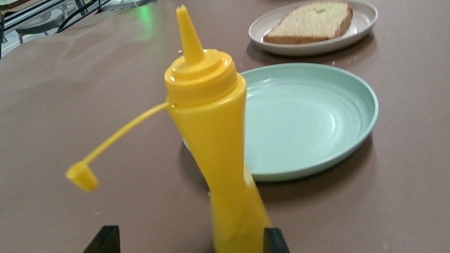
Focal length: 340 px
Please provide the camera-relative position of the yellow mustard bottle as an (x, y, z) triple in centimetres, using the convention x right, y up, z backward. -> (-0.5, 1.5, -16.3)
